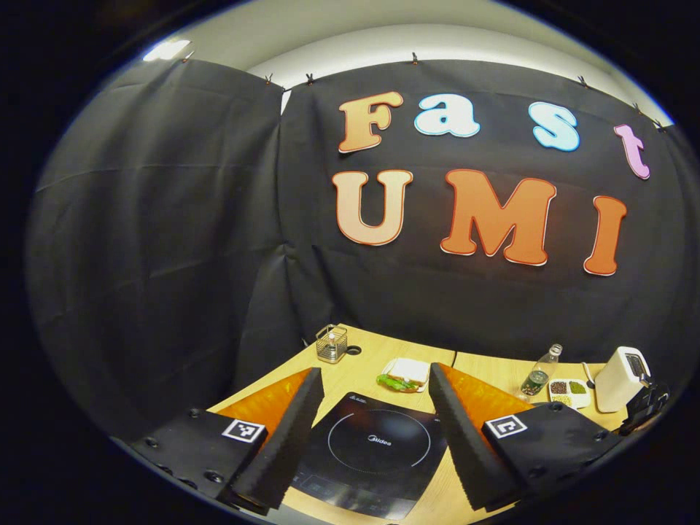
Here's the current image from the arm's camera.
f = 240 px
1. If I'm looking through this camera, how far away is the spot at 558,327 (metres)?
0.485 metres
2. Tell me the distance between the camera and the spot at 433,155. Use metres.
0.622 metres
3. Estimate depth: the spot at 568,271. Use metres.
0.457 metres
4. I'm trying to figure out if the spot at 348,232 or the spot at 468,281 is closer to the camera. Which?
the spot at 468,281
